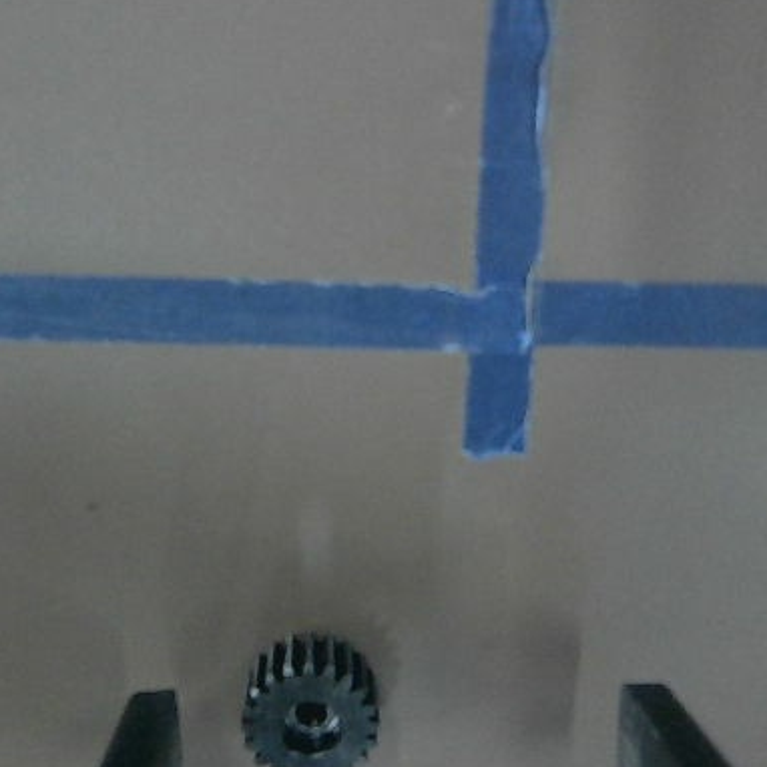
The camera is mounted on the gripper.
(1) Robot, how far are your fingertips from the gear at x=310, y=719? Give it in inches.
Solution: 0.7
